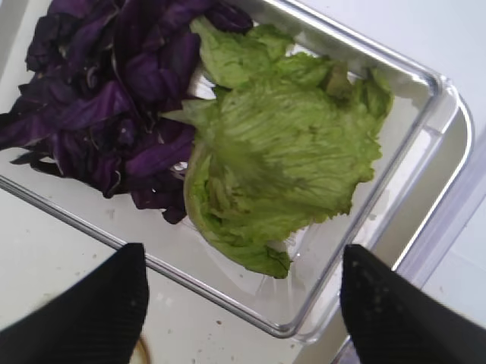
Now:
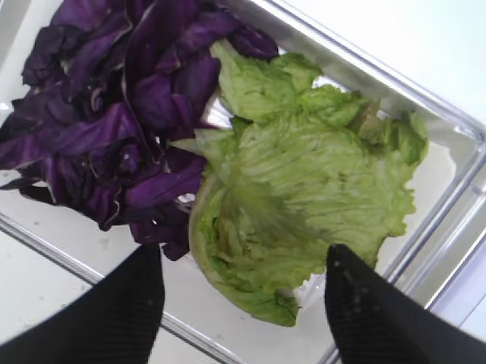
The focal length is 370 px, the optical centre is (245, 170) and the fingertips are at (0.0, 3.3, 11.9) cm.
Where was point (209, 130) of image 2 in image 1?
[194, 100]
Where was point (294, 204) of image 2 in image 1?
[272, 158]
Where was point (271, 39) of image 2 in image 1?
[245, 12]
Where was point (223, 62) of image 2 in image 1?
[202, 37]
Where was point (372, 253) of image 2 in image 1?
[345, 198]
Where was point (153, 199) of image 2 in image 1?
[150, 168]
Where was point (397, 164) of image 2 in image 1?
[362, 116]
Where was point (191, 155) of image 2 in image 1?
[181, 125]
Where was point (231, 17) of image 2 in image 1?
out of view
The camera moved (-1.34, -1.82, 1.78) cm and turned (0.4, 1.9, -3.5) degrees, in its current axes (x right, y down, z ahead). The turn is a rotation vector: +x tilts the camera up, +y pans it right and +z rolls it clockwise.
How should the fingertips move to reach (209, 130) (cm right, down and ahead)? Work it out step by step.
Same point in image 1: (194, 100)
Lens distortion: small
With the camera's turn undone = (194, 100) rotated by (-0.4, -1.9, 3.5) degrees = (186, 99)
Parallax in y = 99 - 130 = -31 px
Pixels from centre = 99 - 170 = -71 px
Depth = (focal length * move down - pixels from centre * move ahead) / parallax = (370 * (-1.82) - (-71) * 1.78) / (-31) = (-673.4 - (-126.38)) / (-31) = -547.02 / (-31) = 17.6 cm
Right of the camera = (x - centre x) * depth / focal length = (209 - 245) * 17.6 / 370 = -1.7 cm
Down from the camera = (y - centre y) * depth / focal length = (130 - 170) * 17.6 / 370 = -1.9 cm
Offset = (right, down, depth) - fingertips = (-1.7, -1.9, 17.6) - (0.0, 3.3, 11.9) = (-1.7, -5.2, 5.7) cm
Between the fingers? no
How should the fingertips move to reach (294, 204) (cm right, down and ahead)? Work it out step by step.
Same point in image 1: (272, 158)
Lens distortion: small
With the camera's turn undone = (272, 158) rotated by (-0.4, -1.9, 3.5) degrees = (260, 162)
Parallax in y = 162 - 204 = -42 px
Pixels from centre = 162 - 170 = -8 px
Depth = (focal length * move down - pixels from centre * move ahead) / parallax = (370 * (-1.82) - (-8) * 1.78) / (-42) = (-673.4 - (-14.24)) / (-42) = -659.16 / (-42) = 15.7 cm
Right of the camera = (x - centre x) * depth / focal length = (294 - 245) * 15.7 / 370 = 2.1 cm
Down from the camera = (y - centre y) * depth / focal length = (204 - 170) * 15.7 / 370 = 1.4 cm
Offset = (right, down, depth) - fingertips = (2.1, 1.4, 15.7) - (0.0, 3.3, 11.9) = (2.1, -1.9, 3.8) cm
Between the fingers? no
